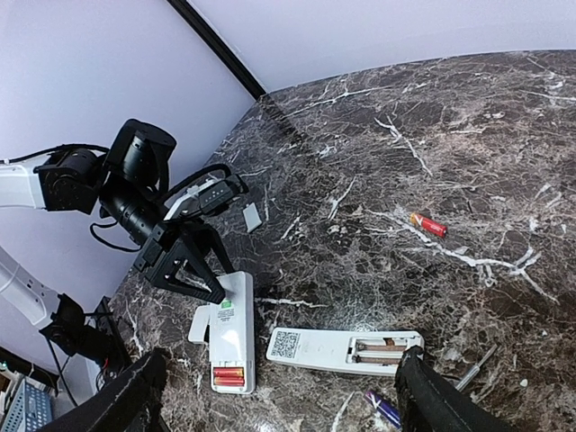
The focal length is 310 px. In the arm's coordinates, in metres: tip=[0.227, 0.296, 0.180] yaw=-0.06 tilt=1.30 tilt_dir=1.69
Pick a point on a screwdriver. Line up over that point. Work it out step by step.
Screwdriver: at (474, 369)
Where the gripper would land: (405, 414)
Offset right in the image ~ 0.061 m
Offset up in the image ~ 0.018 m
Image right, in the arm's axes = (cos(yaw), sin(yaw)) = (cos(-0.06), sin(-0.06)) = (0.998, -0.060)
Image up, in the arm's axes = (-sin(yaw), cos(yaw)) = (0.060, 0.998)
Move = offset right * image right + offset up * image up = 0.061 * (0.998, -0.060) + 0.018 * (0.060, 0.998) = (0.062, 0.014) m
New position = tip + move = (0.227, 0.296) + (0.062, 0.014) = (0.289, 0.310) m
Length of the move = sqrt(0.062**2 + 0.014**2) = 0.064 m
Lined up already (within 0.02 m)? 0.064 >= 0.02, so no
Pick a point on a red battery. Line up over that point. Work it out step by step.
Red battery: at (417, 220)
Where the gripper would land: (405, 414)
Offset right in the image ~ 0.056 m
Offset up in the image ~ 0.175 m
Image right, in the arm's axes = (cos(yaw), sin(yaw)) = (cos(-0.06), sin(-0.06)) = (0.998, -0.060)
Image up, in the arm's axes = (-sin(yaw), cos(yaw)) = (0.060, 0.998)
Move = offset right * image right + offset up * image up = 0.056 * (0.998, -0.060) + 0.175 * (0.060, 0.998) = (0.066, 0.171) m
New position = tip + move = (0.227, 0.296) + (0.066, 0.171) = (0.293, 0.467) m
Length of the move = sqrt(0.066**2 + 0.171**2) = 0.183 m
Lined up already (within 0.02 m)? 0.183 >= 0.02, so no
